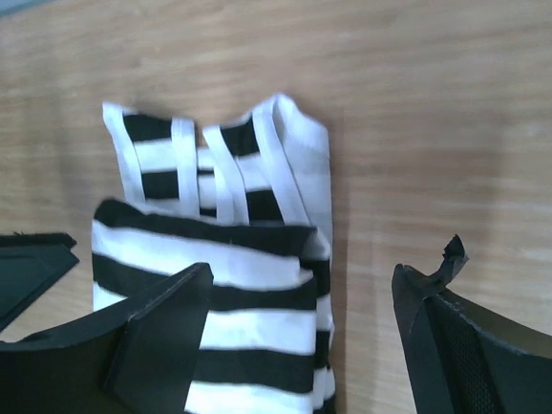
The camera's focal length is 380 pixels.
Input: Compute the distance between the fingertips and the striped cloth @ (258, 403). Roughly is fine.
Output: ~3 inches
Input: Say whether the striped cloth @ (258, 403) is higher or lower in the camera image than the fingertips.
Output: lower
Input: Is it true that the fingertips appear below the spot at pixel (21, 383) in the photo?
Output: no
